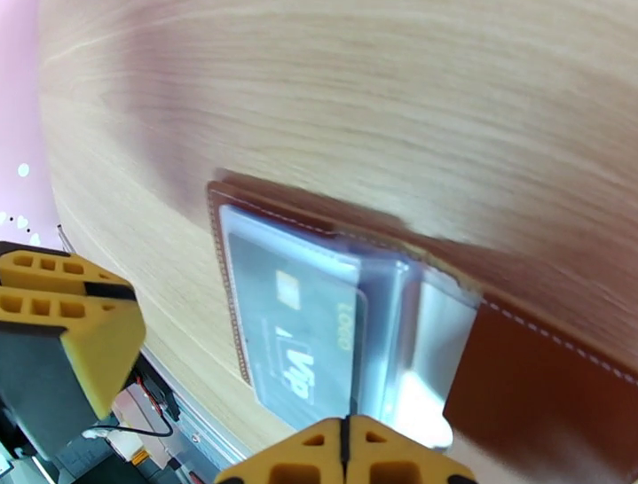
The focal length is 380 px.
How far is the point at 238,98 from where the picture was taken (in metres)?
0.11

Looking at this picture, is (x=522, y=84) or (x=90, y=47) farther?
(x=90, y=47)

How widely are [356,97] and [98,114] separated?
199 millimetres

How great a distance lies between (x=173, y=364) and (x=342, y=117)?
0.27m

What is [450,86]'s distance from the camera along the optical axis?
0.07 meters

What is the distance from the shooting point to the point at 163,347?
0.915ft

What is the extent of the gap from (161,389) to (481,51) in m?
0.39

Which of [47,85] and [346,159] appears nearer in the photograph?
[346,159]

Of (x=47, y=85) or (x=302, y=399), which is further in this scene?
(x=47, y=85)

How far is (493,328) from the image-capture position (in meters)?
0.08

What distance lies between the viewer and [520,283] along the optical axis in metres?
0.07

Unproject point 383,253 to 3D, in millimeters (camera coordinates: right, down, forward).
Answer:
(16, 3, 91)

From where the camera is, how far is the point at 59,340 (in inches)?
3.31

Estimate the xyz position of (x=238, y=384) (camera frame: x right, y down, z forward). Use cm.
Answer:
(-4.7, 8.0, 19.8)

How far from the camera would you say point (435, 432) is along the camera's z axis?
0.11m

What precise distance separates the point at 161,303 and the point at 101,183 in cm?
10.0

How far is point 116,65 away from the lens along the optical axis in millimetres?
159

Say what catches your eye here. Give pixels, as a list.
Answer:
- clear pocket (417, 316)
